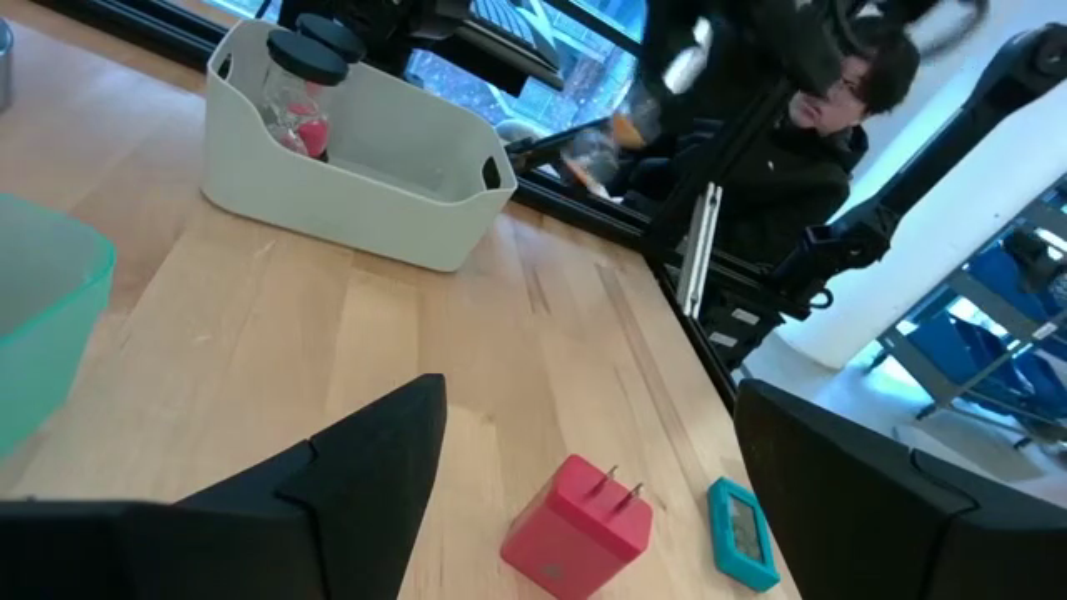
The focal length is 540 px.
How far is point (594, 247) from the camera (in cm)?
59.2
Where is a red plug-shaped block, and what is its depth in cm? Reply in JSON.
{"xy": [579, 532], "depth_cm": 22.7}
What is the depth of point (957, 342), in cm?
307.6
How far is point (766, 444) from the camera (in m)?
0.093
